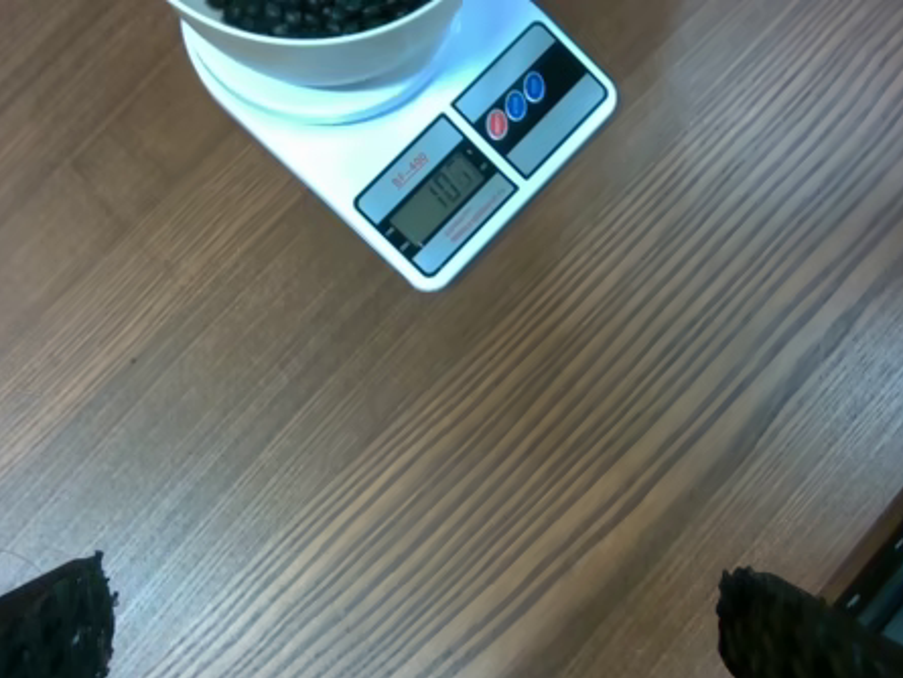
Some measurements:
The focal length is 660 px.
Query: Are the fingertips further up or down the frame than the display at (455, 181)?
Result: down
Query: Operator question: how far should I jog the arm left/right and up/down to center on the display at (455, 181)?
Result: right by 0.011 metres, then up by 0.010 metres
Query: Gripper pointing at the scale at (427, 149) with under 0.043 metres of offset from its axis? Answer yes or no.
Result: yes
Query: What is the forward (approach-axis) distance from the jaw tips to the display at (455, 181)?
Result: ~0.270 metres
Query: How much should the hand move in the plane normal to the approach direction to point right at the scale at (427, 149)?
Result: left by 0.003 metres, then up by 0.025 metres
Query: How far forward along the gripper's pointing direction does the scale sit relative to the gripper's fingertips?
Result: ~0.275 metres
